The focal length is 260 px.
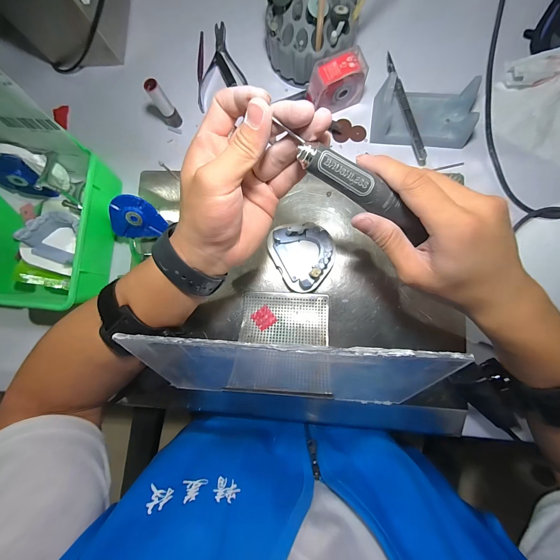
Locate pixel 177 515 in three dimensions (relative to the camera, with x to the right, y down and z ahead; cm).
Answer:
(-7.7, 17.6, 19.6)

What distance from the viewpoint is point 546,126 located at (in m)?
0.302

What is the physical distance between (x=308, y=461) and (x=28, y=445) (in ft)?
0.815

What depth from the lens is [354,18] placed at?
11.03 inches

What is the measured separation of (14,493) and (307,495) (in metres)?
0.220

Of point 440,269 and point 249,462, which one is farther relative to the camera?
point 249,462

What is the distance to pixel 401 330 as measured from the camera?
29.2cm

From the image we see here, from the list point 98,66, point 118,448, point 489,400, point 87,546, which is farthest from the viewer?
point 118,448

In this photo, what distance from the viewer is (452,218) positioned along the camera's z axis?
0.556ft

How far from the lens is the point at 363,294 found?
301 millimetres

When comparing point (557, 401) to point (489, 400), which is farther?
point (489, 400)

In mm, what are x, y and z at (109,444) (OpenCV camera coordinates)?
(-304, 293, 466)

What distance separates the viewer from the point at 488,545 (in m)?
0.217

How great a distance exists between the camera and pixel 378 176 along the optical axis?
0.637 feet

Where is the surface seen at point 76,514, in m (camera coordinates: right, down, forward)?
(-0.146, 0.168, 0.188)

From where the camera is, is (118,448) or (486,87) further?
(118,448)

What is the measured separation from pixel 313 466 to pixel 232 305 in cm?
19.5

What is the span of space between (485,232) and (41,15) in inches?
21.58

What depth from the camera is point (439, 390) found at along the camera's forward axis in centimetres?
27.8

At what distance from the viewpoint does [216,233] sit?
19.3 cm

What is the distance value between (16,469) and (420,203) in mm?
346

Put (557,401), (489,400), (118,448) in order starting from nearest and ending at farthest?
(557,401)
(489,400)
(118,448)

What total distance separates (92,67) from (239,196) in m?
0.359
